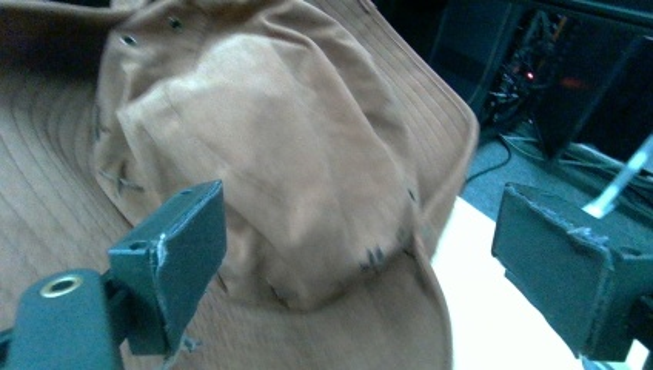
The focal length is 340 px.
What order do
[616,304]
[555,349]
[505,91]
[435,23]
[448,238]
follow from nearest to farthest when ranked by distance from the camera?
1. [616,304]
2. [555,349]
3. [448,238]
4. [435,23]
5. [505,91]

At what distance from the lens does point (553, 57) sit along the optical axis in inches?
63.23

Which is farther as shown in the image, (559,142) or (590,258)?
(559,142)

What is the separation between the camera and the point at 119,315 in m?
0.06

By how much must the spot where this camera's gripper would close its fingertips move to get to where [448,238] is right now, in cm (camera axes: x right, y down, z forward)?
(15.1, 6.3, 32.1)

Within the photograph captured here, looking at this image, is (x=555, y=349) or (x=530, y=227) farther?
(x=555, y=349)

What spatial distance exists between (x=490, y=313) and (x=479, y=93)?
1235 mm

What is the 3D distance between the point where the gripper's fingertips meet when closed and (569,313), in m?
0.06

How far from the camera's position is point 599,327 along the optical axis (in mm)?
63

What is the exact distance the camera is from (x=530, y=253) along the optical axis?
0.258 ft

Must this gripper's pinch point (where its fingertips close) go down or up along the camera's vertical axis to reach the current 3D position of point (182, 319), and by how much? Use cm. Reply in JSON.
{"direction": "down", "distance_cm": 2.3}

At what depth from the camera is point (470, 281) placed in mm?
385

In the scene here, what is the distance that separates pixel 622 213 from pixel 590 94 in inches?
20.96

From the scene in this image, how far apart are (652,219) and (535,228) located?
1.85 m

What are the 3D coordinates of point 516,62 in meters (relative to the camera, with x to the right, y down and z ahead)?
(0.964, -0.617, 1.680)

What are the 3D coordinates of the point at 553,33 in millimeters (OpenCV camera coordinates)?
(1089, -725, 1588)

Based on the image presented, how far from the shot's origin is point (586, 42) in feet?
4.64

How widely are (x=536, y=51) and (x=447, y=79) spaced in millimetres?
624

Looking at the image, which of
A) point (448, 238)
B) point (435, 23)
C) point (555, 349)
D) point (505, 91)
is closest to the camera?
point (555, 349)

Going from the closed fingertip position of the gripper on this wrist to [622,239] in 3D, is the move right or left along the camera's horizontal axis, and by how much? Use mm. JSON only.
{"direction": "right", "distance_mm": 47}

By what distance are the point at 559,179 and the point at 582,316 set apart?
1.82 meters

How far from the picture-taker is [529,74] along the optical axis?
168.6 cm

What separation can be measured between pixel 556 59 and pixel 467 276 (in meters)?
1.70

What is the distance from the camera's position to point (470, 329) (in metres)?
0.34

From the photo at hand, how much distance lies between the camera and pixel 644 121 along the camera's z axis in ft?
4.66

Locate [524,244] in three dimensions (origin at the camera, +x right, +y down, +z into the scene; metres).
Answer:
(0.048, 0.014, 0.080)

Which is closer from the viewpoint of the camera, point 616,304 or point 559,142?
point 616,304
